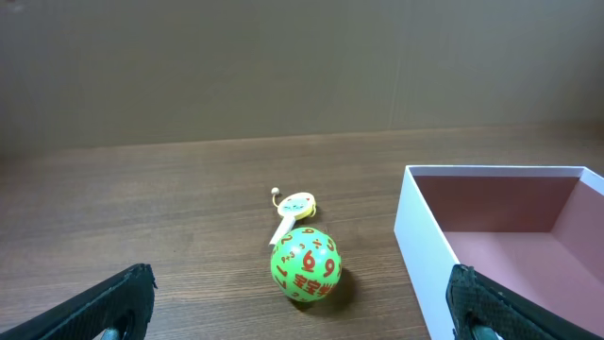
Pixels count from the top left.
Please say distance from gripper finger tip until the toy at (305,258).
1. 16.7 centimeters
2. 26.6 centimeters
1. 16.7 centimeters
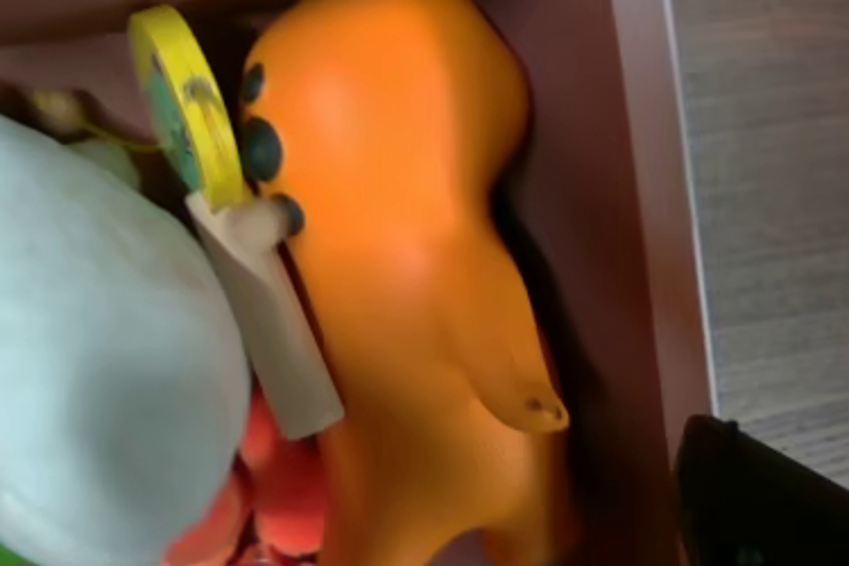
Please say distance from gripper finger tip until the orange toy at (386,100).
1. 1.6 centimeters
2. 7.7 centimeters
3. 16.8 centimeters
4. 3.5 centimeters
2. 7.7 centimeters
